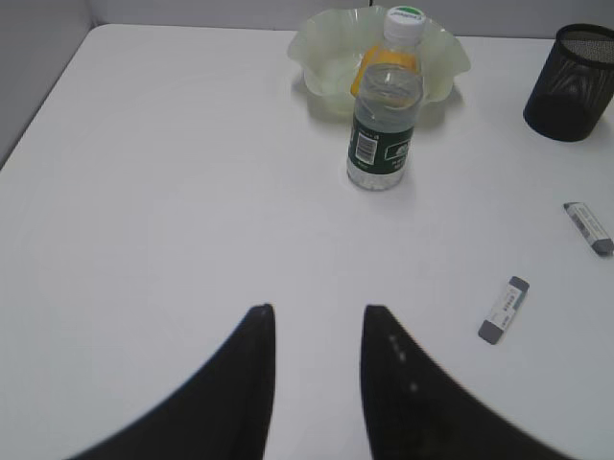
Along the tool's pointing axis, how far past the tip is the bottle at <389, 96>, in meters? 0.309 m.
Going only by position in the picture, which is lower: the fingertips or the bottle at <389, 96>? The fingertips.
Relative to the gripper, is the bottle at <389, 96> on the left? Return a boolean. False
